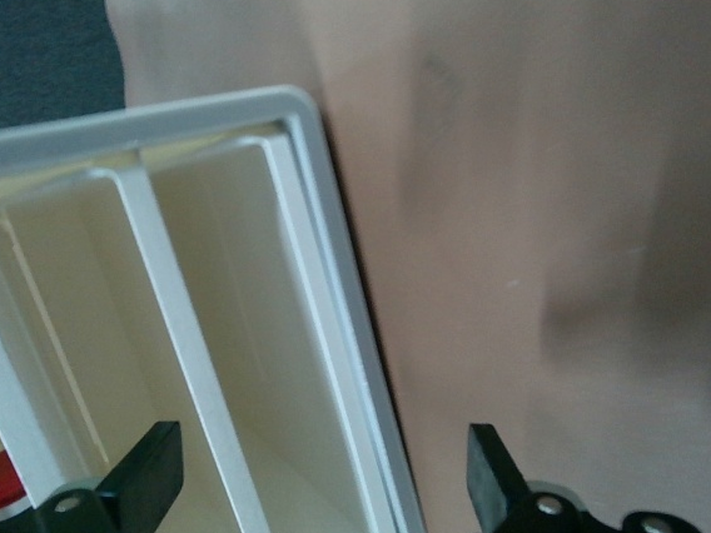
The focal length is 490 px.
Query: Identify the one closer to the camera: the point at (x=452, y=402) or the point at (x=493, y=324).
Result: point at (x=493, y=324)
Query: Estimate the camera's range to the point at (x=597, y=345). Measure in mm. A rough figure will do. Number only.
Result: 148
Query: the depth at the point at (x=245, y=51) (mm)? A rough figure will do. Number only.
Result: 280
